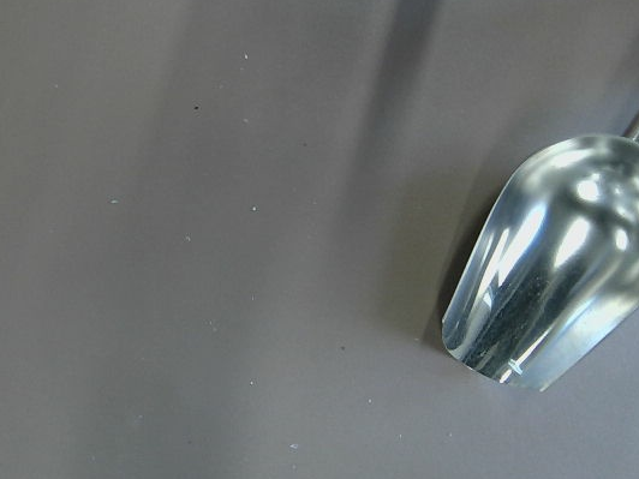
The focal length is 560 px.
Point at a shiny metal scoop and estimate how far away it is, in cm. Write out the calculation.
Location: (551, 279)
Edges: (509, 383), (620, 137)
Size in the image = √((620 - 509)² + (383 - 137)²) = 270 px
Physical size ≈ 14.3 cm
Depth = focal length × physical size / size in the image = 560 × 14.3 / 270 = 29.7 cm
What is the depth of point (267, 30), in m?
0.34
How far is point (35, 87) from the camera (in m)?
0.34
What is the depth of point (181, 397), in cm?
32.1
